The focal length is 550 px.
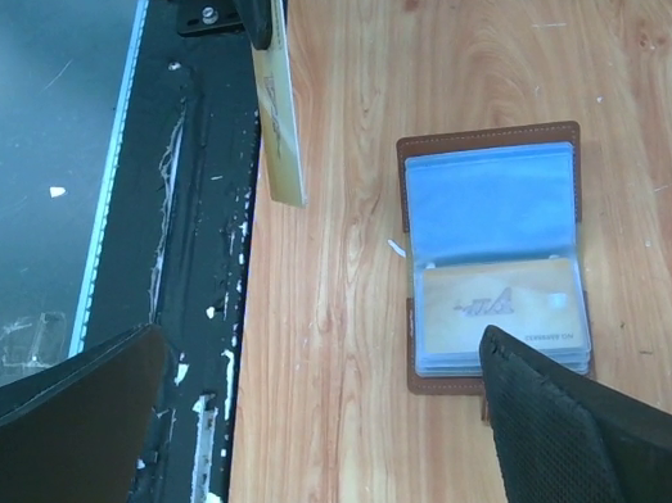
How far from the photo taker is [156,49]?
0.48 meters

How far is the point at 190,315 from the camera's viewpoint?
38.1 cm

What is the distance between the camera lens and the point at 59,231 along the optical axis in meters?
0.43

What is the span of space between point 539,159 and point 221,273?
0.719 feet

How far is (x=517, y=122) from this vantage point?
0.37m

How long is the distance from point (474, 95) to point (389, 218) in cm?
10.8

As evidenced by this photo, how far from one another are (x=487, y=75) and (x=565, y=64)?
5.2cm

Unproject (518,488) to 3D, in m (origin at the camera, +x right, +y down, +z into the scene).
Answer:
(0.038, 0.049, 0.113)

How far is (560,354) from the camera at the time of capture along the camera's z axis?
0.974 ft

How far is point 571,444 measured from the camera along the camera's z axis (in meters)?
0.09

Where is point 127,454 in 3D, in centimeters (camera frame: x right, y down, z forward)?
(-4.7, 4.6, 12.4)

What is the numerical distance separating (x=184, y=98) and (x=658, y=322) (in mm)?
373

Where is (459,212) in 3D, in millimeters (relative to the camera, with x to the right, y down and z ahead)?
(73, -23, 329)

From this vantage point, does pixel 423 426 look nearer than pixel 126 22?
Yes

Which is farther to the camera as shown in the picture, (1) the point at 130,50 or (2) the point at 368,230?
(1) the point at 130,50

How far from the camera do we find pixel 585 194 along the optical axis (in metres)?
0.34

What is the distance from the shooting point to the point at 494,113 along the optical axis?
378mm

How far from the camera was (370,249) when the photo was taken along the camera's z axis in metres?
0.36

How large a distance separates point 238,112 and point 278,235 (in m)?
0.11

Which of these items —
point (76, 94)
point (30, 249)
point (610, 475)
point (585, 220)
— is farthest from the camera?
point (76, 94)

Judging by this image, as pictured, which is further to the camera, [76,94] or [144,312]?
[76,94]

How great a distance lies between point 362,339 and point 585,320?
12.8 centimetres

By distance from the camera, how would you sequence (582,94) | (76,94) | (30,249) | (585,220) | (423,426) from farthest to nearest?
(76,94) > (30,249) > (582,94) > (585,220) > (423,426)
